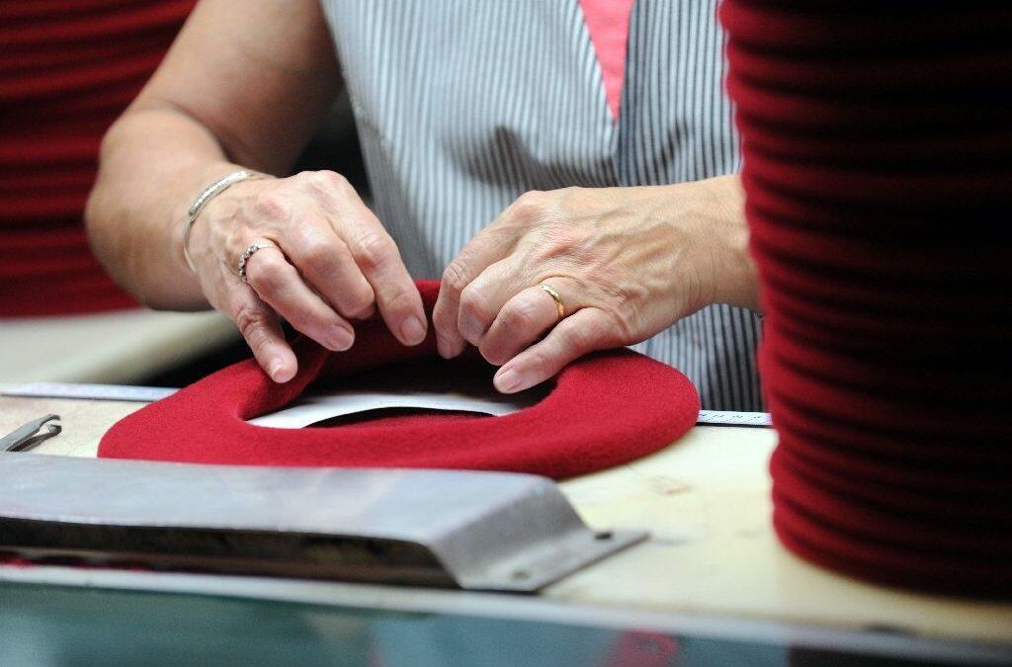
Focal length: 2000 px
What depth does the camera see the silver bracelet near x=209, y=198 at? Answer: roughly 108.7 centimetres
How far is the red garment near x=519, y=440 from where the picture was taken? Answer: roughly 78.6 centimetres
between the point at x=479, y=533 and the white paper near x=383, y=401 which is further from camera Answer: the white paper near x=383, y=401
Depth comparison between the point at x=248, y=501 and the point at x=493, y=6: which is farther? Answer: the point at x=493, y=6
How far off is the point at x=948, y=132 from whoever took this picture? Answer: roughly 63.0 centimetres
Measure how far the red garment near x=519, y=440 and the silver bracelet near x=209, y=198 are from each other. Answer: roughly 36.3 centimetres
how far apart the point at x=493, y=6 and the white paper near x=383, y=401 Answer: roughly 34.4 centimetres
